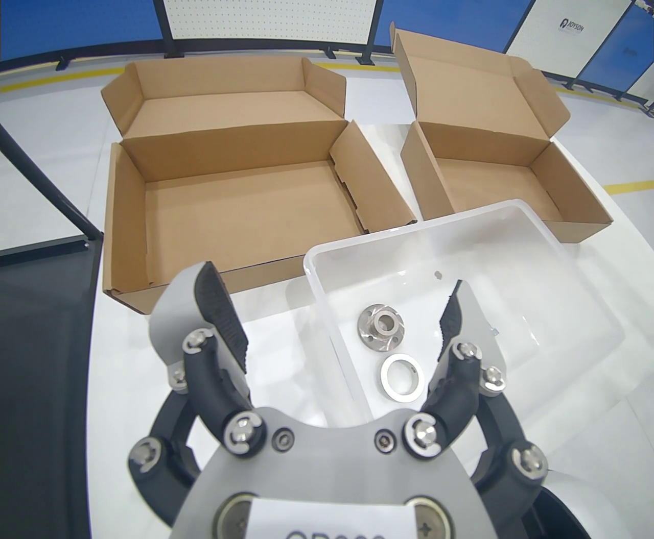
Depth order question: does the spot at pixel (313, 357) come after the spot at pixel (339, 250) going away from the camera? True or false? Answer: true
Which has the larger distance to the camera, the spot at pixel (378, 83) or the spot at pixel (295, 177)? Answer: the spot at pixel (378, 83)
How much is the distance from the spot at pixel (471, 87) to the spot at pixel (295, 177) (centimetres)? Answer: 41 centimeters
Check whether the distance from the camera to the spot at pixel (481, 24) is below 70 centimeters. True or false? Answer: false
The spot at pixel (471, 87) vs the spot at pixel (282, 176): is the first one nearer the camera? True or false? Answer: false
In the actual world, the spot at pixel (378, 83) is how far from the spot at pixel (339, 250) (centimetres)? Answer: 181 centimeters
